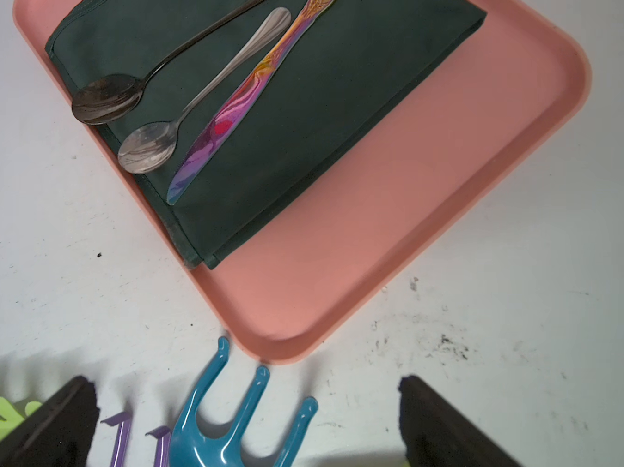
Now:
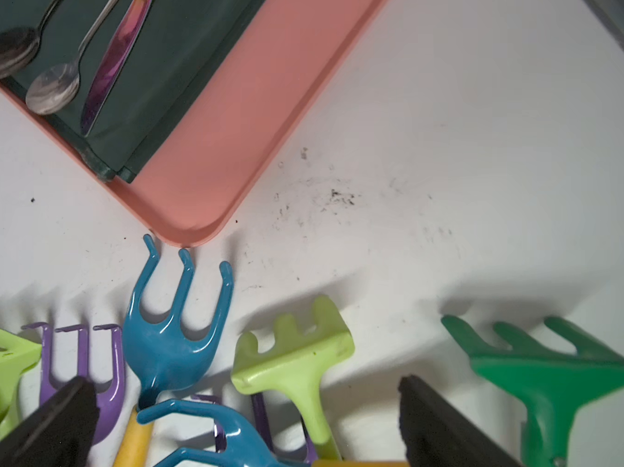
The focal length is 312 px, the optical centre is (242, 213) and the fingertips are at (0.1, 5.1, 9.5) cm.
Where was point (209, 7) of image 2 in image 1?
[333, 104]
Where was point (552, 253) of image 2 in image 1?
out of view
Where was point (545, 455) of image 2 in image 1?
out of view
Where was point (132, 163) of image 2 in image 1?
[221, 252]
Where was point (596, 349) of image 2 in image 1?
out of view
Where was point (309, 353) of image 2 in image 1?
out of view
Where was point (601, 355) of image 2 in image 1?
out of view
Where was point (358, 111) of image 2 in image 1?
[487, 253]
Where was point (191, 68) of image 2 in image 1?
[307, 166]
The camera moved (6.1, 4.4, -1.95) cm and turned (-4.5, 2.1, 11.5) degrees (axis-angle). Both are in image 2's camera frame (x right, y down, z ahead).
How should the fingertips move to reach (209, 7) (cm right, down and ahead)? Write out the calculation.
Match in image 1: (333, 104)
Lens distortion: small
Without the rotation = (333, 104) rotated by (4.5, -2.1, -11.5) degrees = (297, 61)
Parallax in x = 297 - 209 = 88 px
Pixels from centre = 297 - 242 = 55 px
Depth = (focal length * move right - pixels from centre * move ahead) / parallax = (312 * 6.1 - 55 * (-1.95)) / 88 = (1903.2 - (-107.25)) / 88 = 2010.45 / 88 = 22.8 cm
Right of the camera: about -2.4 cm
Down from the camera: about -14.1 cm
Offset = (right, down, depth) - fingertips = (-2.4, -14.1, 22.8) - (0.1, 5.1, 9.5) = (-2.5, -19.2, 13.3) cm
Is that point where the fingertips would close? no
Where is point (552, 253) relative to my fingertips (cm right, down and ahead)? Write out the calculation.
Match in image 1: out of view, so can't triangulate
Depth: about 18.9 cm
Right of the camera: about 18.9 cm
Down from the camera: about 2.3 cm
Offset = (right, down, depth) - fingertips = (18.9, 2.3, 18.9) - (0.1, 5.1, 9.5) = (18.8, -2.8, 9.4) cm
Is that point where the fingertips would close? no
